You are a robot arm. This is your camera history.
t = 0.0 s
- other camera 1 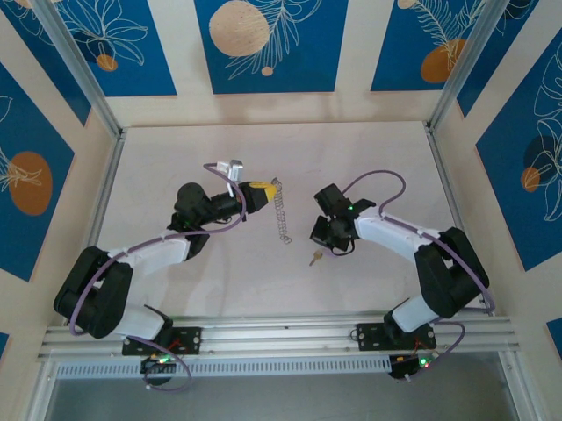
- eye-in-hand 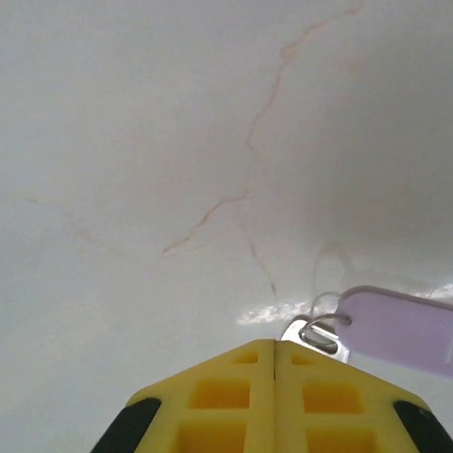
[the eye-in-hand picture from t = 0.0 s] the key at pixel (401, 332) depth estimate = 12.2 centimeters.
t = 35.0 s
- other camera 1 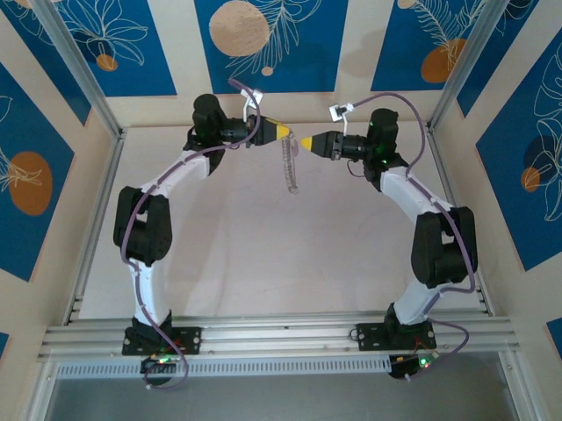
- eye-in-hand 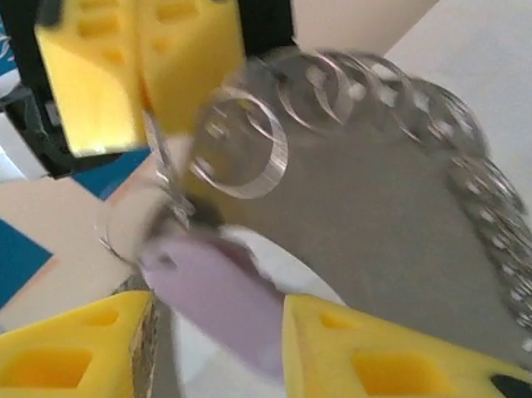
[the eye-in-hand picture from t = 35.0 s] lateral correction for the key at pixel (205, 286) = Left 0.3 centimeters.
